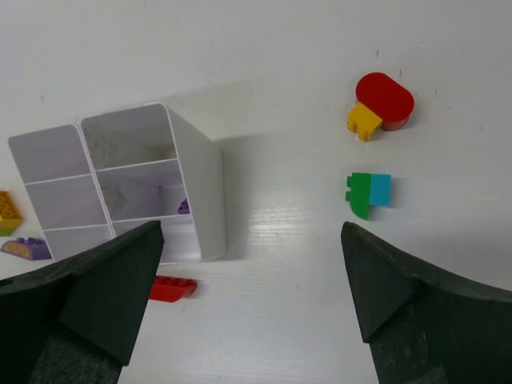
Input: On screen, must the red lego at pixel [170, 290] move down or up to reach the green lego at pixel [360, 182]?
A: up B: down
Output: A
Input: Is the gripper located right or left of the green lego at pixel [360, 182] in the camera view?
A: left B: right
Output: A
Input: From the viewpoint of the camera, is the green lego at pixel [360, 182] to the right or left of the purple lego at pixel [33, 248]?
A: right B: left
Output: A
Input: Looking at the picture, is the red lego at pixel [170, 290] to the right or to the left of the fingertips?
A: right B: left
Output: B
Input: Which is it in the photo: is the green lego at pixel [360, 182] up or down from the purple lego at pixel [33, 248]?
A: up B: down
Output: A
